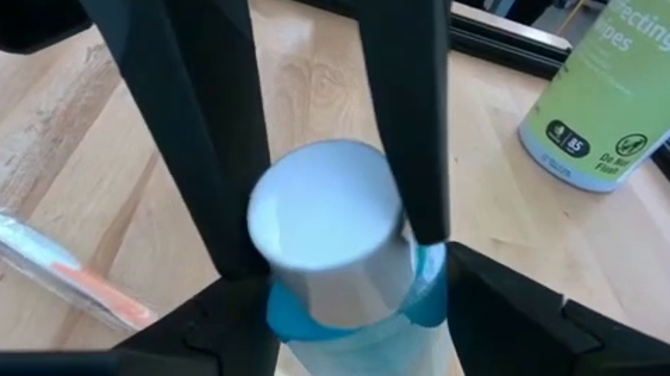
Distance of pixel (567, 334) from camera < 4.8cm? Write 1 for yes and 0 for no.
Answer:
0
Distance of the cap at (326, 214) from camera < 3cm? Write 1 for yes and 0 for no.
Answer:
0
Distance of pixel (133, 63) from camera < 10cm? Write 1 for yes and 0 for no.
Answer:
1
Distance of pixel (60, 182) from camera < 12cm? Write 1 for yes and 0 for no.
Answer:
0
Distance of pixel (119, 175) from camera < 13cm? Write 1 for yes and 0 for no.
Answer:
0
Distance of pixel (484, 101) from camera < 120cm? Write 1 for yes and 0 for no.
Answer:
1
